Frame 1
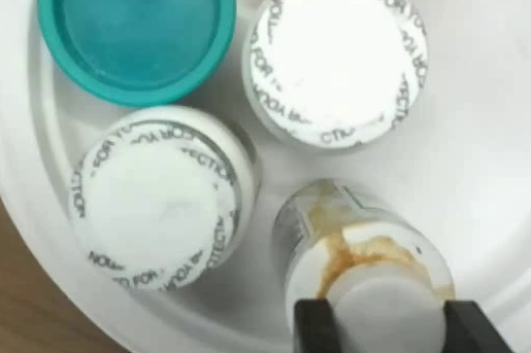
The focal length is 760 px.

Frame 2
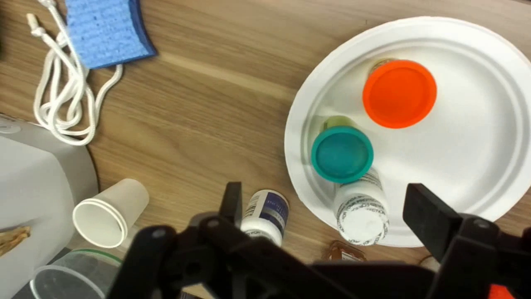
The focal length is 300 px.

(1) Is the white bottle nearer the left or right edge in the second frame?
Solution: right
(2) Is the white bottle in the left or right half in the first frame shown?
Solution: left
